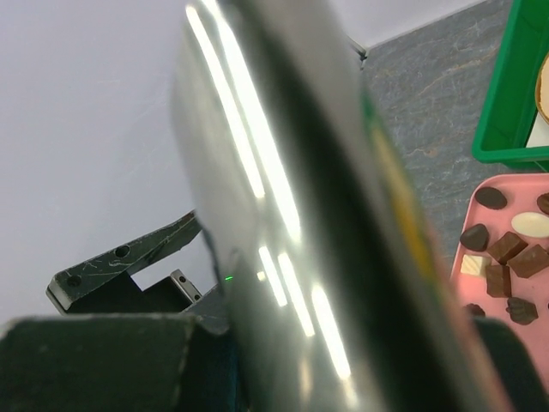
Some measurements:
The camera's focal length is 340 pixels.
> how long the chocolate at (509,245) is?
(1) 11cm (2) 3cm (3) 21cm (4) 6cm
(2) 3cm
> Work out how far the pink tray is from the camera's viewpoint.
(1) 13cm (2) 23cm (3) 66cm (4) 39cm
(4) 39cm
